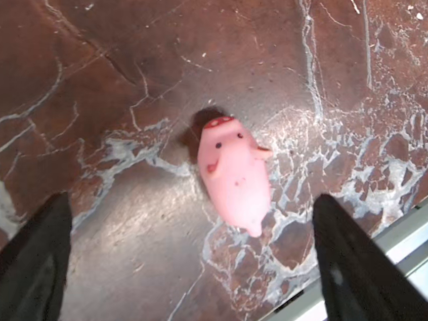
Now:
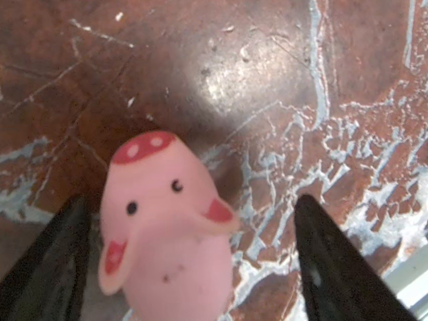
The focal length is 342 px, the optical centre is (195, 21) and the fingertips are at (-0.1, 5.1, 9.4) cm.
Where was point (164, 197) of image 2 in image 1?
[234, 140]
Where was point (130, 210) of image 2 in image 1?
[217, 146]
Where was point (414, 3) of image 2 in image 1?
[369, 50]
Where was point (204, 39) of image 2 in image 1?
[247, 68]
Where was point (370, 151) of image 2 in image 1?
[352, 143]
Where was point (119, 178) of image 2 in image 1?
[209, 134]
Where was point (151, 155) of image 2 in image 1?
[224, 123]
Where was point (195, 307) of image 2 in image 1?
[251, 202]
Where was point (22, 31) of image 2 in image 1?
[159, 61]
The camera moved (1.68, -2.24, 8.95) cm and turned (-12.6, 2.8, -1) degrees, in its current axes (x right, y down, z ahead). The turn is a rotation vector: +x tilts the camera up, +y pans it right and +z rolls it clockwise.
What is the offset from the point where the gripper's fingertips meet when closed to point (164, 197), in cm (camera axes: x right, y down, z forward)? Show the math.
Same point in image 1: (234, 140)
Lens distortion: small
With the camera's turn undone = (234, 140) rotated by (12.6, -2.8, 1) degrees = (214, 61)
Parallax in y = 61 - 197 = -136 px
Pixels from centre = 61 - 21 = 40 px
Depth = (focal length * move down - pixels from centre * move ahead) / parallax = (342 * (-2.24) - 40 * 8.95) / (-136) = (-766.08 - 358) / (-136) = -1124.08 / (-136) = 8.3 cm
Right of the camera ~ -0.8 cm
Down from the camera ~ 4.0 cm
Offset = (right, down, depth) - fingertips = (-0.8, 4.0, 8.3) - (-0.1, 5.1, 9.4) = (-0.7, -1.1, -1.1) cm
If I closed now, would that point be between the fingertips? maybe
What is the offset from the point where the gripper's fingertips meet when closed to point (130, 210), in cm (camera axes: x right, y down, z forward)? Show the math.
Same point in image 1: (217, 146)
Lens distortion: small
With the camera's turn undone = (217, 146) rotated by (12.6, -2.8, 1) degrees = (198, 66)
Parallax in y = 66 - 210 = -144 px
Pixels from centre = 66 - 21 = 45 px
Depth = (focal length * move down - pixels from centre * move ahead) / parallax = (342 * (-2.24) - 45 * 8.95) / (-144) = (-766.08 - 402.75) / (-144) = -1168.83 / (-144) = 8.1 cm
Right of the camera ~ -1.6 cm
Down from the camera ~ 4.2 cm
Offset = (right, down, depth) - fingertips = (-1.6, 4.2, 8.1) - (-0.1, 5.1, 9.4) = (-1.5, -0.9, -1.3) cm
If I closed now, would that point be between the fingertips? maybe
